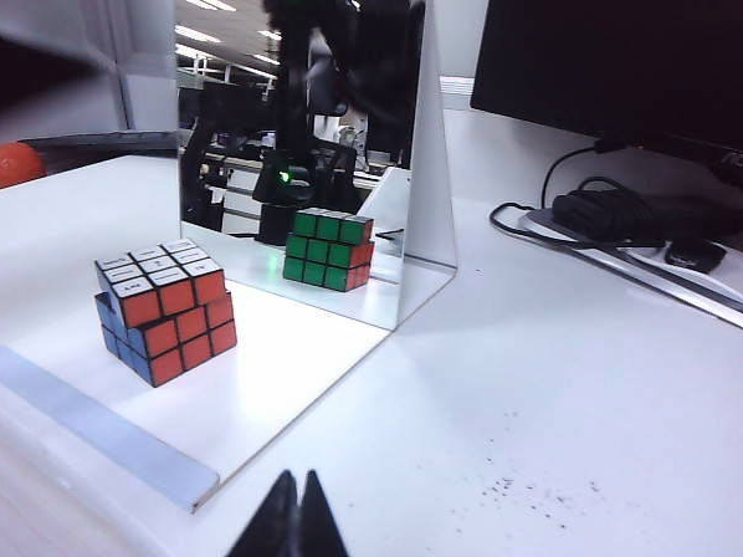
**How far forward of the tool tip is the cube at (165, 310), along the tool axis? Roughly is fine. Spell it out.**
eighteen centimetres

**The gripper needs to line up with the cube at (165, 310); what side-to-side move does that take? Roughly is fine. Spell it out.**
nine centimetres left

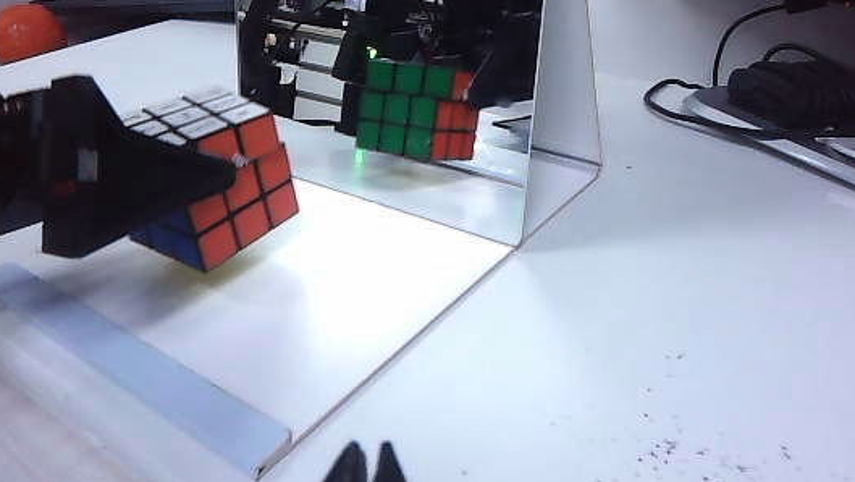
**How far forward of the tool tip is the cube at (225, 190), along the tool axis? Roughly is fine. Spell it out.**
eighteen centimetres

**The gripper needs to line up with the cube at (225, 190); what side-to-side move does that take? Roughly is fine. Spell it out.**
eight centimetres left

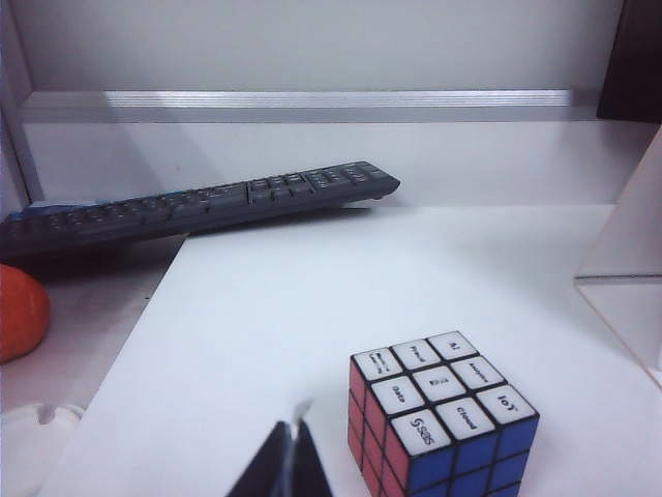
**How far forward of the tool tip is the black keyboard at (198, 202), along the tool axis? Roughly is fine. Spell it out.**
thirty-seven centimetres

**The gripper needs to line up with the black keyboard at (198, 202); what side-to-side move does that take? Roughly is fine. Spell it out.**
fourteen centimetres left

